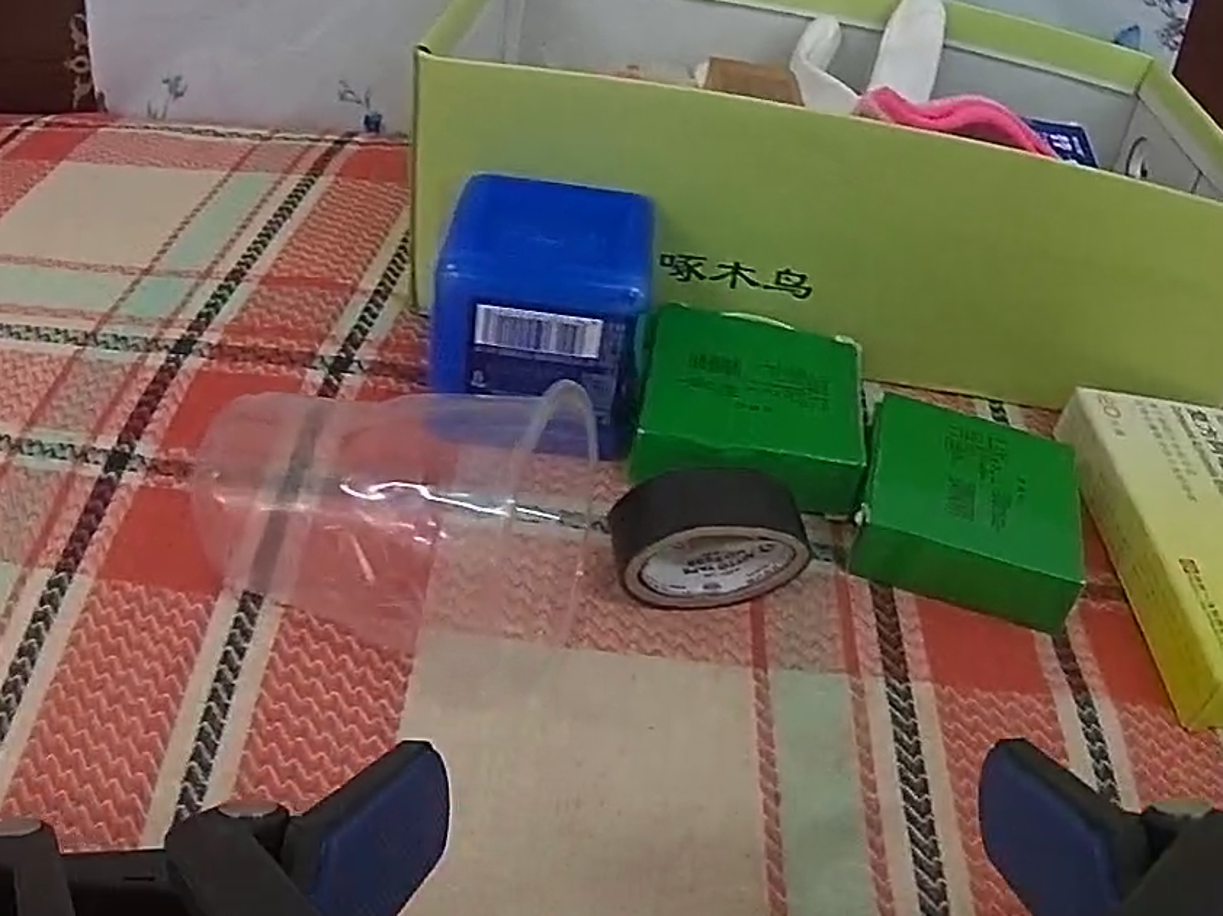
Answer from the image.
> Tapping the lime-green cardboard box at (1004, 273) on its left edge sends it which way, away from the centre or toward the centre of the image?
Away from the centre
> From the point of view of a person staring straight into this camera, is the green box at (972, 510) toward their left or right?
Left
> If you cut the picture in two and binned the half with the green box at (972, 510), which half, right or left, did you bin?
Right
